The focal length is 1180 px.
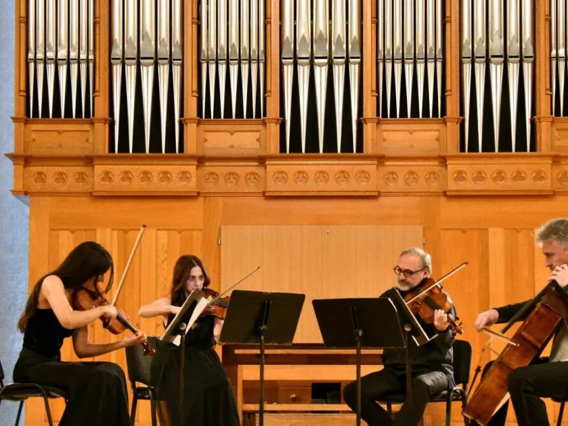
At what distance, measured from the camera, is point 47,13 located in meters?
9.62

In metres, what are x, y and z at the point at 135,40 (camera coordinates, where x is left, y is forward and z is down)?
(1.21, 9.57, -1.40)

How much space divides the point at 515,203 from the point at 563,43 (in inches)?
53.8

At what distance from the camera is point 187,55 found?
9.55 metres

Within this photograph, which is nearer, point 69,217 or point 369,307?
point 369,307

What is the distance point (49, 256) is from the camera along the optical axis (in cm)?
932

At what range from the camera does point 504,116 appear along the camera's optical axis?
946cm

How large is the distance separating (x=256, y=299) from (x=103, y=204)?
3451 millimetres

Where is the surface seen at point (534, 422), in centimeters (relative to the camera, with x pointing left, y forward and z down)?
(-122, 571, 102)

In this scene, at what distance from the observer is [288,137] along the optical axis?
9.46 metres

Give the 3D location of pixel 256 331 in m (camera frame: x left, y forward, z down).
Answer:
(0.15, 6.35, 0.64)

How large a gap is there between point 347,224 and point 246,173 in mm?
900

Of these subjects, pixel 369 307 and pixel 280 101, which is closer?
pixel 369 307

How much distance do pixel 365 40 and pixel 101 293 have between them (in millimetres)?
4132

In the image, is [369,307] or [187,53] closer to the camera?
[369,307]

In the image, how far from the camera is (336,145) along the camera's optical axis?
9460mm

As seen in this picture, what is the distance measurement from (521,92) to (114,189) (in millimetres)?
3360

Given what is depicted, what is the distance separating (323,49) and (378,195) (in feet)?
4.16

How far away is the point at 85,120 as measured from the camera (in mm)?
9520

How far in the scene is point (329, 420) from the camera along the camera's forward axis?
341 inches

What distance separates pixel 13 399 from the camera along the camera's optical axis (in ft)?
20.2
